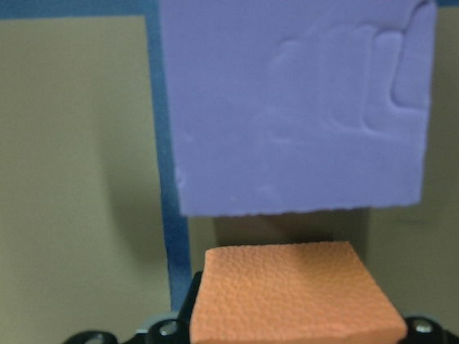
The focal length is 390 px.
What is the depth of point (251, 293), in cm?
11.7
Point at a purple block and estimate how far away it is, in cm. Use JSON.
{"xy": [299, 98], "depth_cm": 8.6}
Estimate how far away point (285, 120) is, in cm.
8.7
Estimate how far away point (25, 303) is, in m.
0.166
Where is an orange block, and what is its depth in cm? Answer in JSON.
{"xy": [293, 318], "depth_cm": 10.5}
